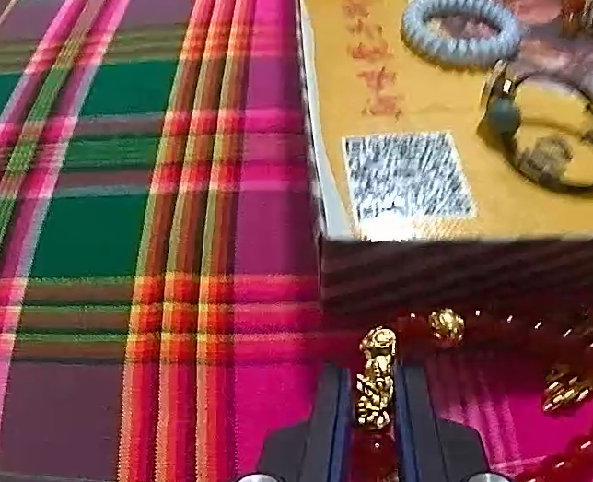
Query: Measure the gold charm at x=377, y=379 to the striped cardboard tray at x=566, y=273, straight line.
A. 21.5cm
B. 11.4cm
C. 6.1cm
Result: C
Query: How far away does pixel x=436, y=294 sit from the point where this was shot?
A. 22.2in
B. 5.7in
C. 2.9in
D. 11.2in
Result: B
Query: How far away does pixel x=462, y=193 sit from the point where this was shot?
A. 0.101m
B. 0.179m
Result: B
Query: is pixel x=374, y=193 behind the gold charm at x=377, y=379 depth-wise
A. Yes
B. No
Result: A
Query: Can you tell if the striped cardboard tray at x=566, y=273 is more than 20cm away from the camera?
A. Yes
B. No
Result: B
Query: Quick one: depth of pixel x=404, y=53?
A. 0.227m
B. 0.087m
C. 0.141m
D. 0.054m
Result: A
